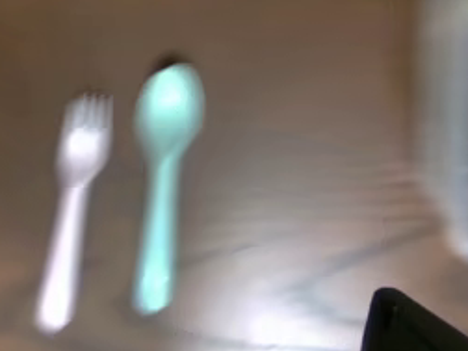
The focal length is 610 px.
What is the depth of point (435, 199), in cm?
36.7
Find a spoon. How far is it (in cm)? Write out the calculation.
Location: (169, 108)
Endpoints: (167, 303), (170, 64)
Size in the image = √((170 - 167)² + (303 - 64)²) = 239 px
Real size ≈ 15.7 cm
Distance from the camera = focal length · real size / size in the image = 610 · 15.7 / 239 = 40.1 cm
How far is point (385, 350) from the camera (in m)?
0.082
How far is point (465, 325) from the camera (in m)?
0.376
